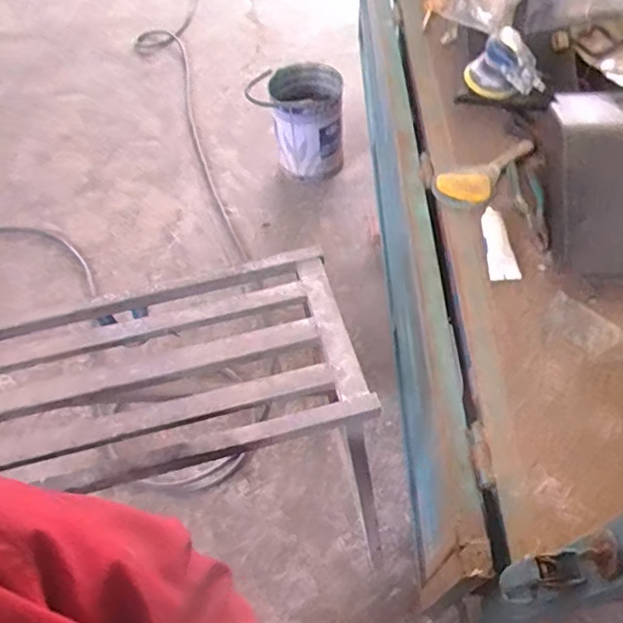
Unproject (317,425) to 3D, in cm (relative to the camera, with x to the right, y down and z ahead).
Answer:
(0.9, 17.6, 86.5)

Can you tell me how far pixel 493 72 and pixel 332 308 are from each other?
2.079 feet

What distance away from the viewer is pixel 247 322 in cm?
104.1

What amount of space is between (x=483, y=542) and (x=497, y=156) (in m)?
0.74

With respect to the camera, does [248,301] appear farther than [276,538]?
No

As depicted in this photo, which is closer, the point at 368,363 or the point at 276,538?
the point at 276,538

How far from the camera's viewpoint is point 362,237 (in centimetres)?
205.2

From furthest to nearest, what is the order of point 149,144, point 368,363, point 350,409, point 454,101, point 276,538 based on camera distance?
point 149,144, point 368,363, point 276,538, point 454,101, point 350,409

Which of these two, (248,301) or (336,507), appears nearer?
(248,301)

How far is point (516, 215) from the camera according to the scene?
41.15 inches

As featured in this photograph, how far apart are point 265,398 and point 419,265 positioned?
393 millimetres

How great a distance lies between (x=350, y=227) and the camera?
210.6cm

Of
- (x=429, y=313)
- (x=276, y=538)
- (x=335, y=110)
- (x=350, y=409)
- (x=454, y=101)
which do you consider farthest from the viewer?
(x=335, y=110)

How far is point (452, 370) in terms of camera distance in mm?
910

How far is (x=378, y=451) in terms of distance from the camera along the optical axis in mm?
1552

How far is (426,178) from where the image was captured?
1137 millimetres

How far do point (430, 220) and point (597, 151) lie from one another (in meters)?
0.30

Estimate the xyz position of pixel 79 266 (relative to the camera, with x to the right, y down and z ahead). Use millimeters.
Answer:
(-846, -164, 2036)

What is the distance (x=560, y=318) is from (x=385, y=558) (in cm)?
81.1

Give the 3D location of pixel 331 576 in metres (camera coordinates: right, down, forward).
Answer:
(0.050, 0.664, 1.401)

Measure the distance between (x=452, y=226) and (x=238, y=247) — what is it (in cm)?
112.5

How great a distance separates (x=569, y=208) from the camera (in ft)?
3.10

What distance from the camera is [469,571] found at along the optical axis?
0.74m
